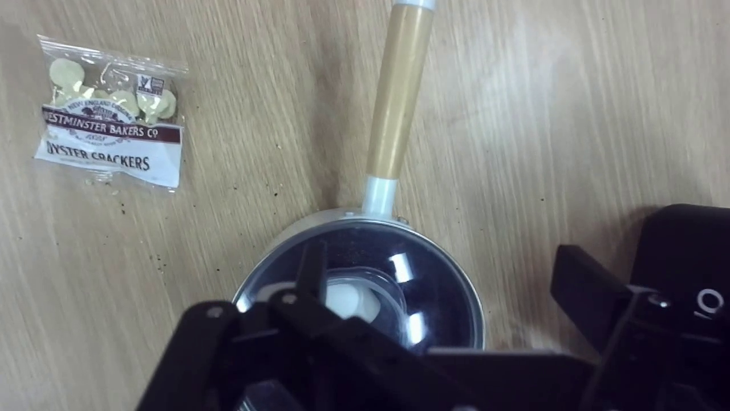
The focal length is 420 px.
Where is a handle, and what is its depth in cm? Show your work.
Pixel: (399, 94)
Edges: (375, 102), (414, 109)
Span in pixels = √((414 − 375)² + (109 − 102)²) = 40 px
True span ≈ 2.4 cm
Depth = focal length × true span ÷ span in pixels = 420 × 2.4 ÷ 40 = 25.2 cm
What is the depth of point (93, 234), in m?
0.32
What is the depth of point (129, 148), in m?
0.30
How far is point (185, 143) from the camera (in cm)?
32.0
